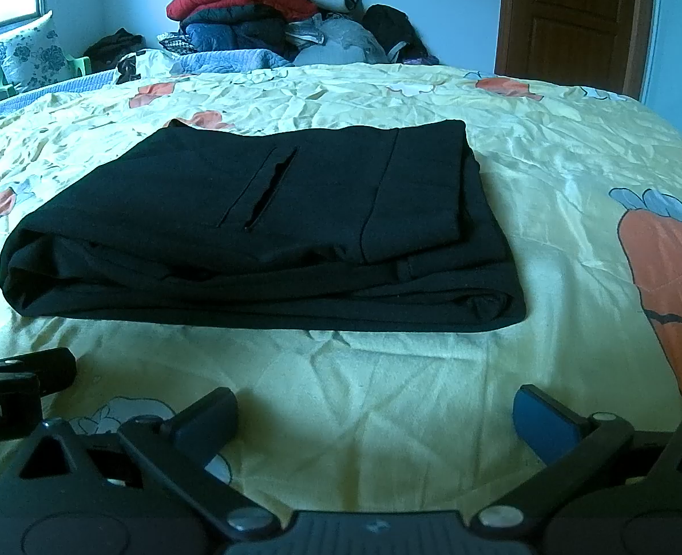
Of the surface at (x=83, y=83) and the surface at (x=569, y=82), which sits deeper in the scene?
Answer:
The surface at (x=569, y=82).
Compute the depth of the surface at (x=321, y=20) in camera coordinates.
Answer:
About 185.8 centimetres.
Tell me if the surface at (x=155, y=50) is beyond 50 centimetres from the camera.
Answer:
Yep.
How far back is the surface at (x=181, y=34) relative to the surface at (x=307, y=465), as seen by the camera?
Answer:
About 159.8 centimetres.
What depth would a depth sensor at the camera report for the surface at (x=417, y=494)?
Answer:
About 11.3 centimetres.
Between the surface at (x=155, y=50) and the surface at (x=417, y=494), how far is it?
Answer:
About 111.3 centimetres.
